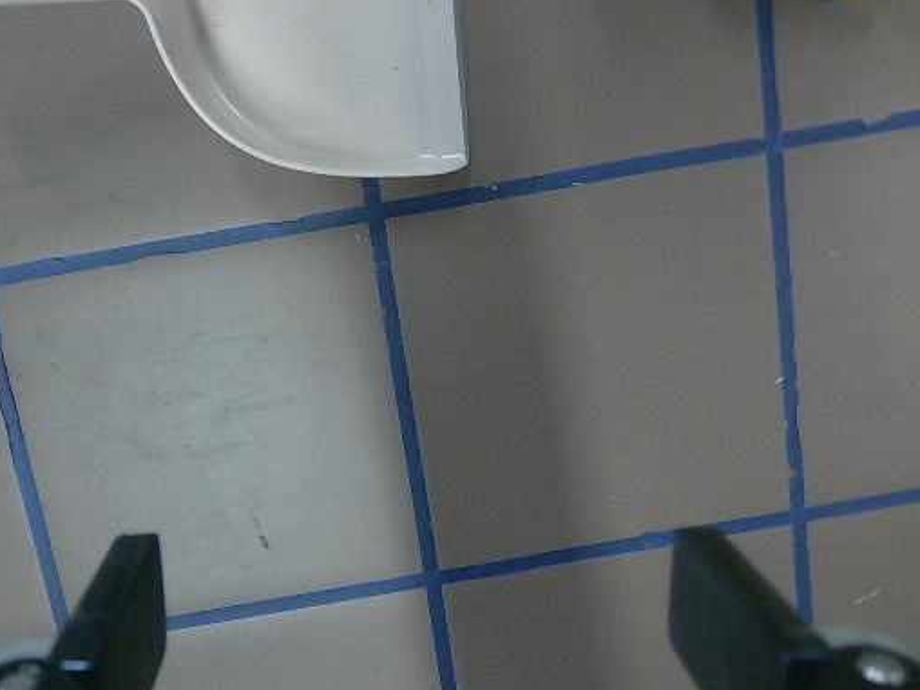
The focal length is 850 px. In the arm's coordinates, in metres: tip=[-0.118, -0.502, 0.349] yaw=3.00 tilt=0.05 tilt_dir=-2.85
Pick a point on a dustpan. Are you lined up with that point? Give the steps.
Dustpan: at (305, 28)
Spot straight below the gripper: (362, 287)
Gap right in the image ~ -0.030 m
Gap up in the image ~ 0.148 m
Image right, in the arm's axes = (cos(yaw), sin(yaw)) = (cos(3.00), sin(3.00)) = (-0.990, 0.141)
Image up, in the arm's axes = (-sin(yaw), cos(yaw)) = (-0.141, -0.990)
Move = gap right * image right + gap up * image up = -0.030 * (-0.990, 0.141) + 0.148 * (-0.141, -0.990) = (0.009, -0.151) m
Goal = tip + move = (-0.118, -0.502) + (0.009, -0.151) = (-0.109, -0.653) m
Length of the move = sqrt(0.009**2 + (-0.151)**2) = 0.151 m
Lined up (within 0.02 m)? 0.151 >= 0.02, so no
